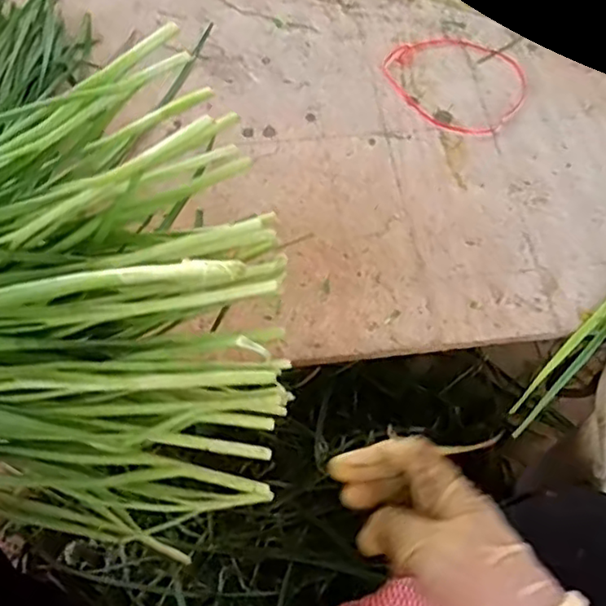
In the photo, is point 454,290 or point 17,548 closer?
point 454,290

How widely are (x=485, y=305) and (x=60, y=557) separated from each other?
1.750 feet

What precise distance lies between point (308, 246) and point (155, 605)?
1.348ft

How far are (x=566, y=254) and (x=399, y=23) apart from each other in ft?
0.951

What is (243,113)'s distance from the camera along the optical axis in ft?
1.853

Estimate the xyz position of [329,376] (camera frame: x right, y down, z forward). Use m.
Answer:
(0.034, 0.094, 0.806)

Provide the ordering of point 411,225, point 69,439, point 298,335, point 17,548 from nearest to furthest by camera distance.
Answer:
point 69,439, point 298,335, point 411,225, point 17,548

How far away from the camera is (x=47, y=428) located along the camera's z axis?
0.942ft

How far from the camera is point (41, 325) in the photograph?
27.7cm

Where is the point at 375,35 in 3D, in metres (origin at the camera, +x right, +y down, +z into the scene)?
(0.071, -0.261, 0.618)

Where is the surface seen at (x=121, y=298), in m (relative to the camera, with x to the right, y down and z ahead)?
(-0.082, -0.002, 0.285)

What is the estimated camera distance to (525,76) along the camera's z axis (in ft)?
1.935

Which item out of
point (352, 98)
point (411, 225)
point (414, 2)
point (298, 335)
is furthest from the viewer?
point (414, 2)

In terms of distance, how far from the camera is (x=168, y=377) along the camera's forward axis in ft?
0.908

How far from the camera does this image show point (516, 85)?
58.5 centimetres

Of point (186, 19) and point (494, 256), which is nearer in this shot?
point (494, 256)

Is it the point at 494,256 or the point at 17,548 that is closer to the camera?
the point at 494,256

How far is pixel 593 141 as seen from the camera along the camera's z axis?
55.6 centimetres

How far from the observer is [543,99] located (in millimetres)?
577

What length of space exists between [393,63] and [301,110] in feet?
0.340

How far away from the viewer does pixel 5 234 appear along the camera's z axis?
10.83 inches

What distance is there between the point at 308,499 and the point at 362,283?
0.942 feet

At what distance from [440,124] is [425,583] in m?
0.404
